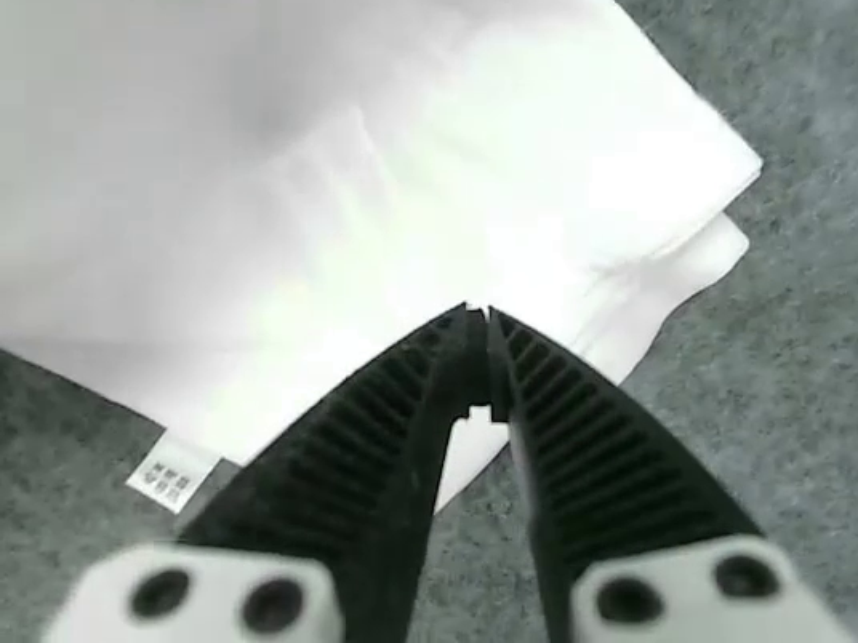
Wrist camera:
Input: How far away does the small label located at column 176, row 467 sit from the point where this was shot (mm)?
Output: 202
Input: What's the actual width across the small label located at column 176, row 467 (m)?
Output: 0.016
